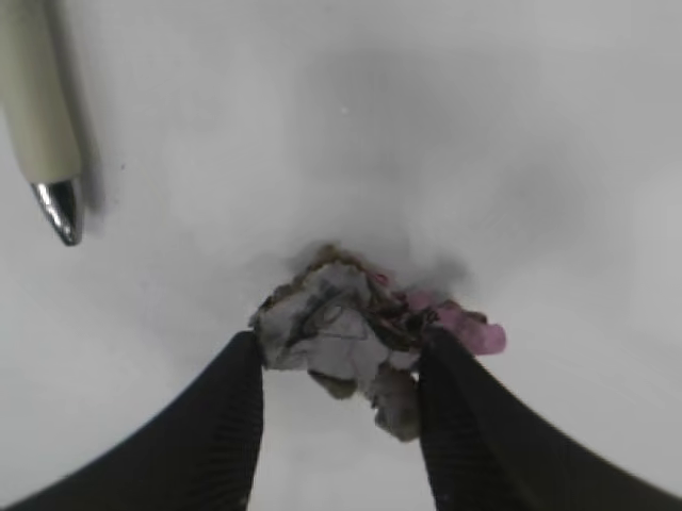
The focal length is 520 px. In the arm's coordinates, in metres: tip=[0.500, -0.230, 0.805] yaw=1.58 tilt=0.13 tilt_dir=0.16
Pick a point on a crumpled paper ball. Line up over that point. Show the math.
Crumpled paper ball: at (341, 318)
Spot straight below the gripper: (338, 344)
Offset right in the picture ≈ 0.000 m
Offset up in the picture ≈ 0.011 m
Picture right, in the arm's axes = (cos(yaw), sin(yaw)) = (cos(1.58), sin(1.58)) = (-0.009, 1.000)
Picture up, in the arm's axes = (-sin(yaw), cos(yaw)) = (-1.000, -0.009)
Move = offset right · picture right + offset up · picture up = 0.000 · (-0.009, 1.000) + 0.011 · (-1.000, -0.009) = (-0.011, 0.000) m
Target = tip + move = (0.500, -0.230) + (-0.011, 0.000) = (0.489, -0.230) m
Distance to move = √((-0.011)² + 0.000²) = 0.011 m
Lined up before the move (within 0.02 m)? 0.011 < 0.02, so yes
